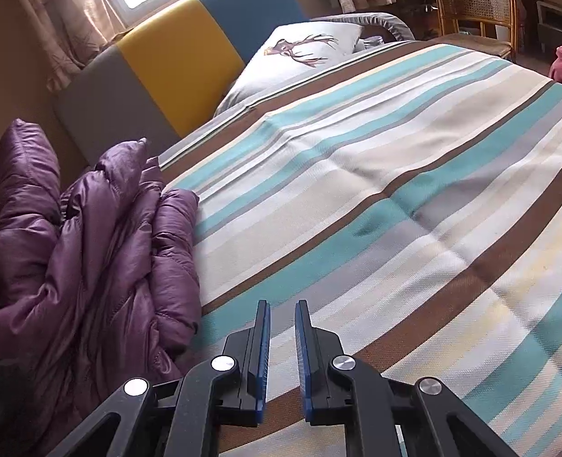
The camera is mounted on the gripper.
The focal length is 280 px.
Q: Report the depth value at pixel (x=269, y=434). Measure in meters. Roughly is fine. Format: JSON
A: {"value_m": 0.11}
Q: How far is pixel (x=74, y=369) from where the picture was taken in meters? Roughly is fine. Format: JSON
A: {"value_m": 0.12}
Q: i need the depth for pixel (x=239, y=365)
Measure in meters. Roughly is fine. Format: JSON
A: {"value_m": 0.08}
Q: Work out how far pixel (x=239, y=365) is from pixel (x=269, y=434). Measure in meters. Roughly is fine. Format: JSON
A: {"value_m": 0.06}
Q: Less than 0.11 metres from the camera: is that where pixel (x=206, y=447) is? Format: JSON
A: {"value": true}
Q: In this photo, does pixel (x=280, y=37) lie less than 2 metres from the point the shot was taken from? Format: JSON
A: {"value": true}
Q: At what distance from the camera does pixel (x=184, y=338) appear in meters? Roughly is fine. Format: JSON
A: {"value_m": 0.15}
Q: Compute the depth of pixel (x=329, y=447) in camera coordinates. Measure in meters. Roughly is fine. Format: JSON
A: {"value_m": 0.09}
